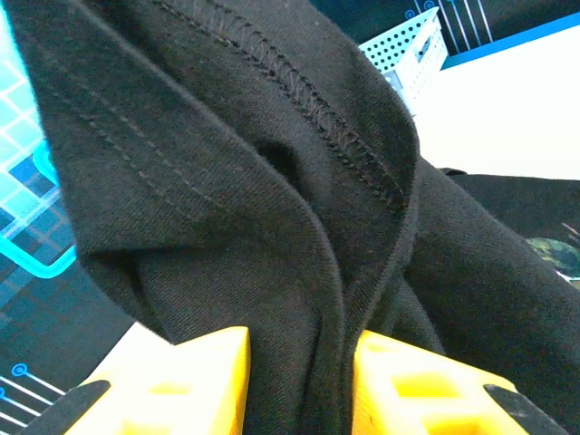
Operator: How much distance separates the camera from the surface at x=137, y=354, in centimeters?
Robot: 51.0
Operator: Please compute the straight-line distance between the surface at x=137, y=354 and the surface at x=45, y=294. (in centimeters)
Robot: 16.7
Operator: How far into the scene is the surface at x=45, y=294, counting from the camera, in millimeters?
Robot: 522
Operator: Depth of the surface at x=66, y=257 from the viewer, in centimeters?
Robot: 53.7
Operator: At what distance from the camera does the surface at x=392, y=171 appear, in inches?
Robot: 3.5
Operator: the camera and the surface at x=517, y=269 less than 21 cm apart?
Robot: yes
